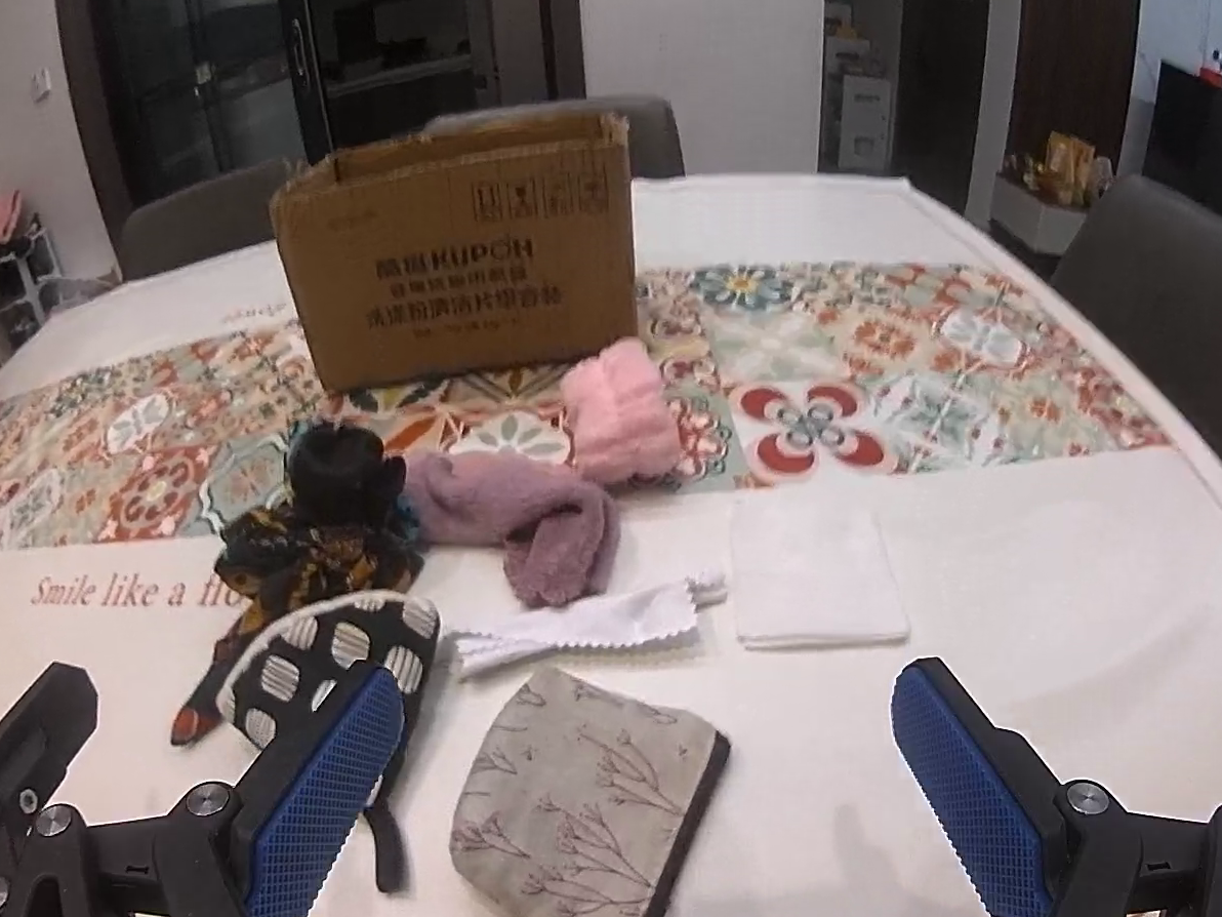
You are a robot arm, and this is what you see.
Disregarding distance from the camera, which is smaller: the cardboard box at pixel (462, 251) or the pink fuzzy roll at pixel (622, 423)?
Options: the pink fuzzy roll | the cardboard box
the pink fuzzy roll
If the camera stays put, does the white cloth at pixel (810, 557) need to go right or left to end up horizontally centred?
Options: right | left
left
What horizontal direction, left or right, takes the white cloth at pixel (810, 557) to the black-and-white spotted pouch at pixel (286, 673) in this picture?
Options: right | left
left
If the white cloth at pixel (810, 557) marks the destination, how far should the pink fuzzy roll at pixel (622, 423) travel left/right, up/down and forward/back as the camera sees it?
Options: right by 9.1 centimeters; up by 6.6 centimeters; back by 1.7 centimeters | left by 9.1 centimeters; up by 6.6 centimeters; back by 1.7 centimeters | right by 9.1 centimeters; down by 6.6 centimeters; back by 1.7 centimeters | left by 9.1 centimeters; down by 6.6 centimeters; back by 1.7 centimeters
right by 9.1 centimeters; down by 6.6 centimeters; back by 1.7 centimeters
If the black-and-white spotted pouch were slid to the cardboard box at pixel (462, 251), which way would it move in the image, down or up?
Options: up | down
up
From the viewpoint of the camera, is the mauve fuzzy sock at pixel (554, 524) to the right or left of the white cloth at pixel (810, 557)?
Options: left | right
left
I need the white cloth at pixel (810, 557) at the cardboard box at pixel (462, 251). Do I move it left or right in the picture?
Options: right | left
left
